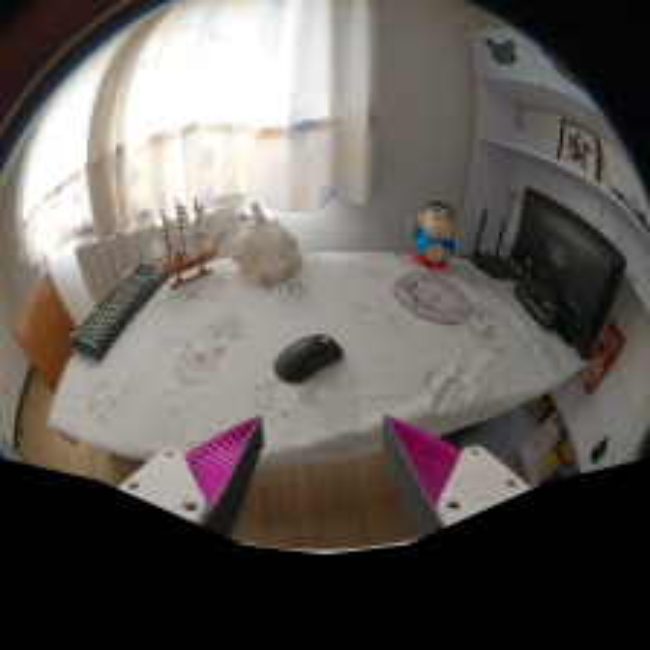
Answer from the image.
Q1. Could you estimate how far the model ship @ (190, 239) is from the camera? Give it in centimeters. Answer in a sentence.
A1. From the viewpoint of this photo, the model ship @ (190, 239) is 56.1 cm away.

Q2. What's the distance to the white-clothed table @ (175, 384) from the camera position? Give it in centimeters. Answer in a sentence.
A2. The z-distance from the camera to the white-clothed table @ (175, 384) is 37.2 cm.

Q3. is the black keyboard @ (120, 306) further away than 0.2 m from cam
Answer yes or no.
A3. yes

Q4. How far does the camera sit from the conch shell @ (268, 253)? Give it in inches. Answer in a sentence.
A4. The distance from the camera to the conch shell @ (268, 253) is 23.3 in.

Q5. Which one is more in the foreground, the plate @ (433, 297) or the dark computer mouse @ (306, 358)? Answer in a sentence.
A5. Comparing the plate @ (433, 297) and the dark computer mouse @ (306, 358), the smaller distance from the camera belongs to the dark computer mouse.

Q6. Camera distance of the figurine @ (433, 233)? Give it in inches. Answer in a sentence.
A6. Relative to the camera, the figurine @ (433, 233) sits at a depth of 26.2 in.

